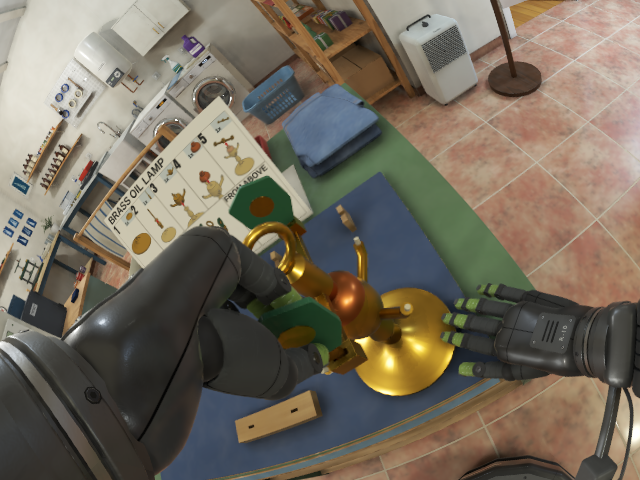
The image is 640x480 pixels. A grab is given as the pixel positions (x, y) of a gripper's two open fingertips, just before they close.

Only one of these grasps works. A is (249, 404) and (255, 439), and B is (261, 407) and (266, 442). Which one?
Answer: B

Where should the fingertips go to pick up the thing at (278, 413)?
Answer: [[273, 401], [281, 438]]

